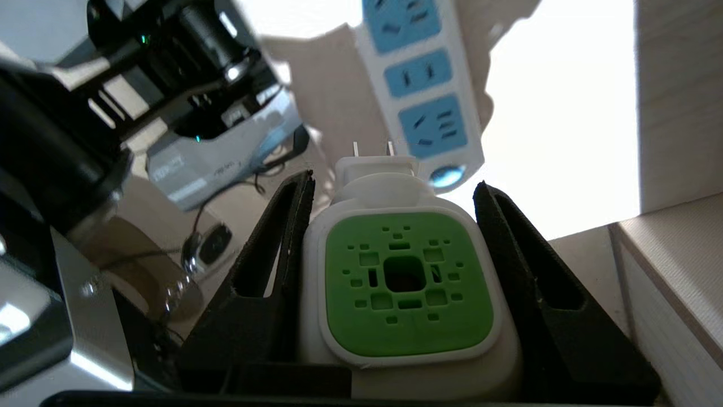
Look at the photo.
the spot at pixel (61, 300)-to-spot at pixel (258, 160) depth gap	57.8 centimetres
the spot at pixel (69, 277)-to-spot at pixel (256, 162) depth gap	56.8 centimetres
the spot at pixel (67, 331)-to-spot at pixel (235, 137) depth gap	54.9 centimetres
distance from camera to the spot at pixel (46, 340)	23.8 centimetres
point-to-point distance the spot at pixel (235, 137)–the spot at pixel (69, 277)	57.1 centimetres
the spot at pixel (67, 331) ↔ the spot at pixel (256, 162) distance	61.5 centimetres
